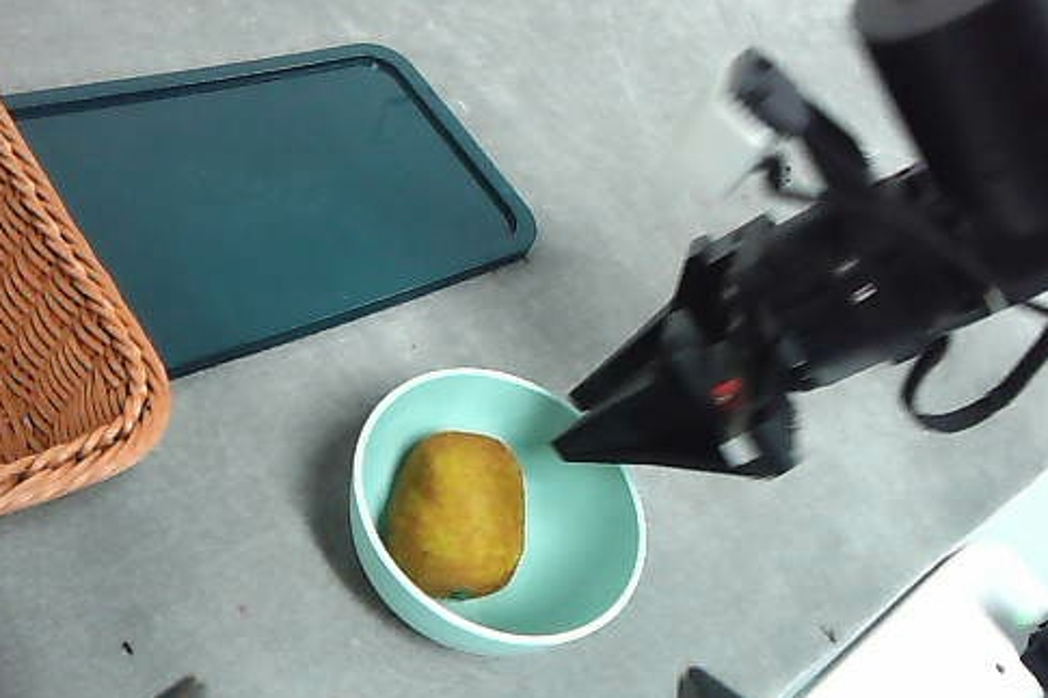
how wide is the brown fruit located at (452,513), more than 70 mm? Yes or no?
no

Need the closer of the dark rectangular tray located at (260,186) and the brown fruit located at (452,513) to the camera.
The brown fruit sits closer.

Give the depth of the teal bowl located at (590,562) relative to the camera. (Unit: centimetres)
Its depth is about 40.1 cm.

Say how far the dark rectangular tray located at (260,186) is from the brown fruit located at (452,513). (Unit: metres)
Just about 0.215 m.

